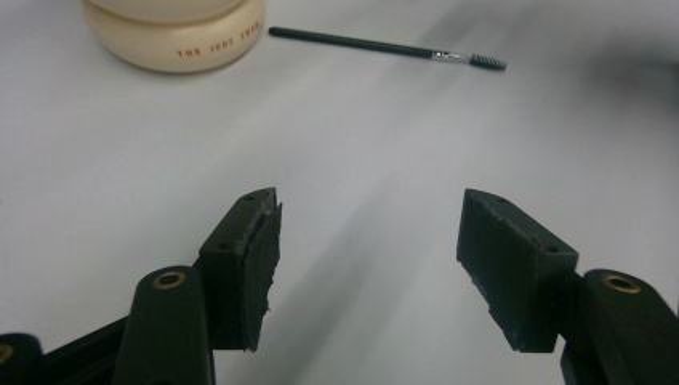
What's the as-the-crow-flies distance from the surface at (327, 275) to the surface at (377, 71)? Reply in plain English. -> The estimated distance from the surface at (377, 71) to the surface at (327, 275) is 5.6 inches.
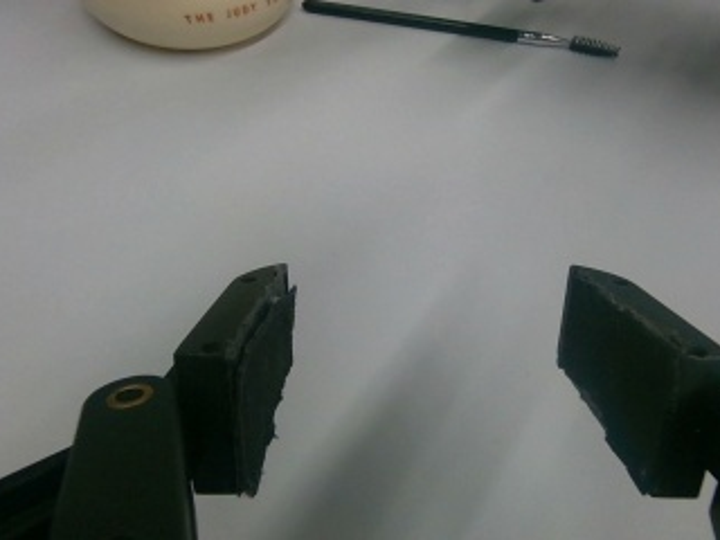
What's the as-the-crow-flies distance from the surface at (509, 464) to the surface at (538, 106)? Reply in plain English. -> The estimated distance from the surface at (538, 106) to the surface at (509, 464) is 6.5 inches.
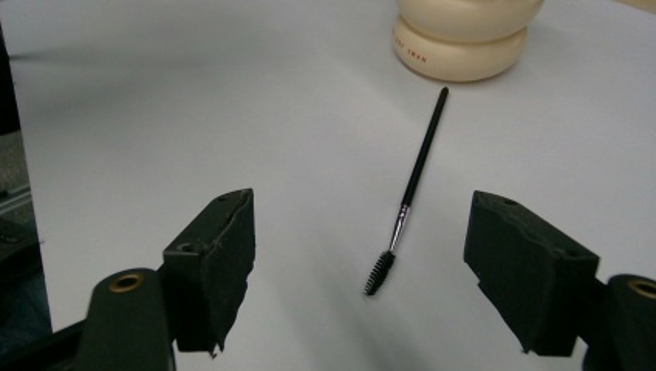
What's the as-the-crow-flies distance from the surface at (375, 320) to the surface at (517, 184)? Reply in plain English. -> The estimated distance from the surface at (517, 184) to the surface at (375, 320) is 4.6 inches.
